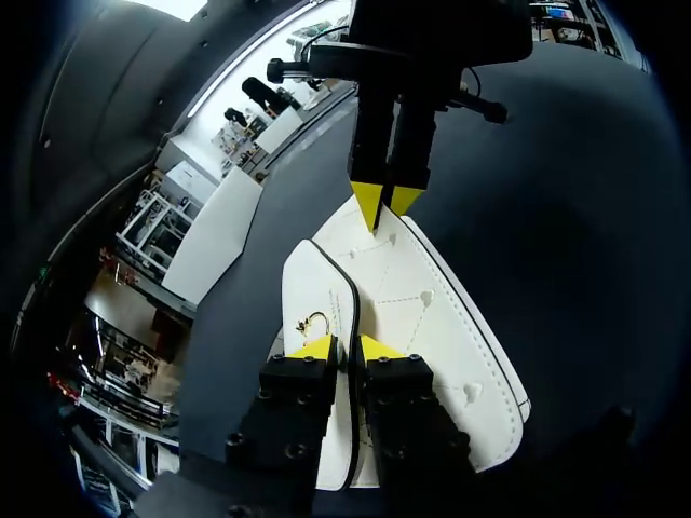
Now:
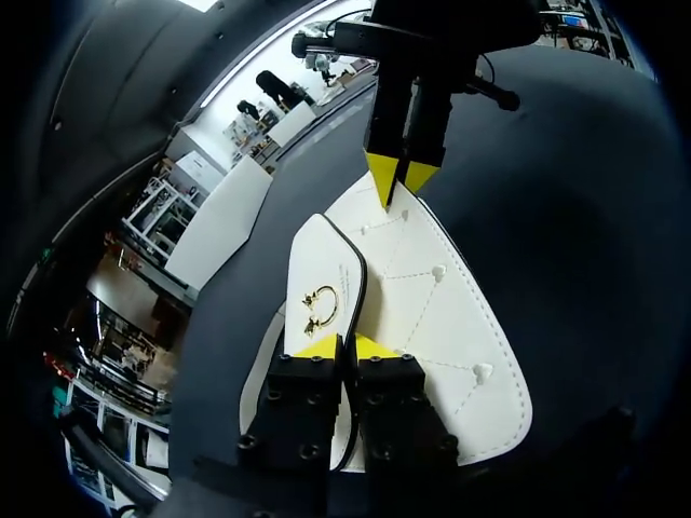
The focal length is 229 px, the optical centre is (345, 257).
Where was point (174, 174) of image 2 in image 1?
[165, 185]
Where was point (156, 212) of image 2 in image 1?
[149, 224]
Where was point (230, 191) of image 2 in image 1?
[222, 204]
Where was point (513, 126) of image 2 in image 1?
[499, 132]
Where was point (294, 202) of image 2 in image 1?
[286, 213]
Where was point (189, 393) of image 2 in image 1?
[196, 407]
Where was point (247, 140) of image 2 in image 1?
[236, 148]
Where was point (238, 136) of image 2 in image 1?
[226, 144]
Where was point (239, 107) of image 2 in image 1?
[226, 115]
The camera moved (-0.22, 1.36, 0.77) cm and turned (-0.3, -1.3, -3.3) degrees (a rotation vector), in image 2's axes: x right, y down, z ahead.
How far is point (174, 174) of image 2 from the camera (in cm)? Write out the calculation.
Same point in image 1: (165, 185)
Lens distortion: too large to triangulate
Depth by eye ~ 388.1 cm
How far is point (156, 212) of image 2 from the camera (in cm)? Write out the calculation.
Same point in image 1: (149, 224)
Lens distortion: too large to triangulate
Depth by eye ~ 286.5 cm
